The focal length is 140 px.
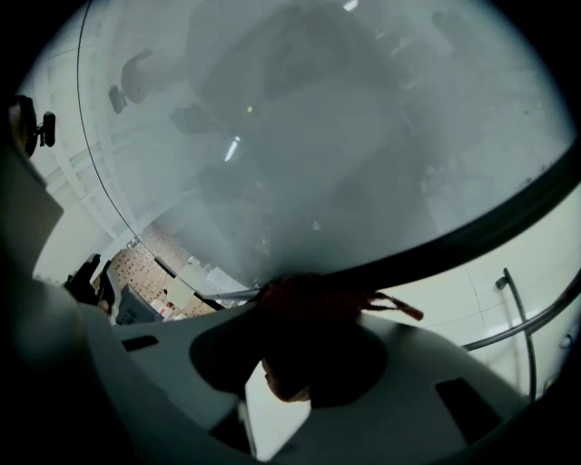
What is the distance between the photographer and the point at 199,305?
6.635ft

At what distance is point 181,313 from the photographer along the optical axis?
1773 millimetres

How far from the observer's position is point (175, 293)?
0.449 m

